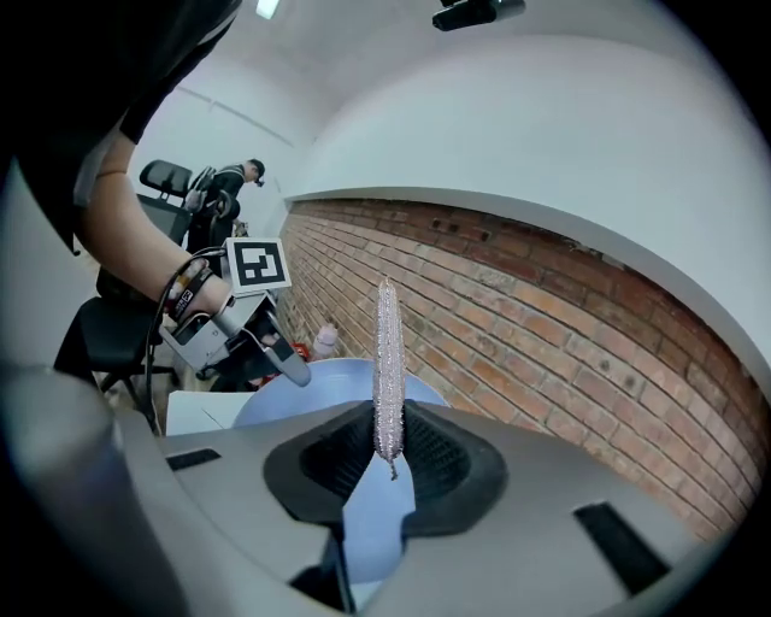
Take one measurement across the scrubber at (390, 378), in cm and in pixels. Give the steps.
Actual span: about 1.9 cm
Endpoints: (374, 378), (405, 379)
Span in the image = sqrt((405 - 374)^2 + (379 - 378)^2) = 31 px
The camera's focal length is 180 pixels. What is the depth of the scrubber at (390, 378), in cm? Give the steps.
Distance from the camera = focal length * actual span / span in the image = 180 * 1.9 / 31 = 11.0 cm
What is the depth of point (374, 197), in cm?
79.8
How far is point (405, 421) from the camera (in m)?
0.097
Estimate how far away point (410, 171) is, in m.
0.563
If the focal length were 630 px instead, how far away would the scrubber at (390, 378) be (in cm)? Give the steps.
Distance from the camera = focal length * actual span / span in the image = 630 * 1.9 / 31 = 38.6 cm
